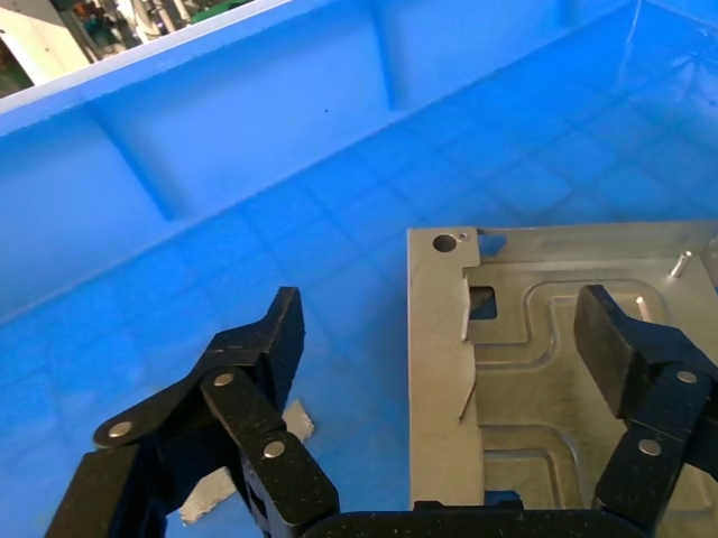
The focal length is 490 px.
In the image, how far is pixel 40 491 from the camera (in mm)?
251

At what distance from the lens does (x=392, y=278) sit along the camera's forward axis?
29.4 cm

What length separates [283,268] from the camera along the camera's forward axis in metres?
0.32

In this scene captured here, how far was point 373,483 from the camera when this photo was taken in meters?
0.22

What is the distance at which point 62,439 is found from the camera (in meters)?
0.27

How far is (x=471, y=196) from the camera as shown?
1.072 feet
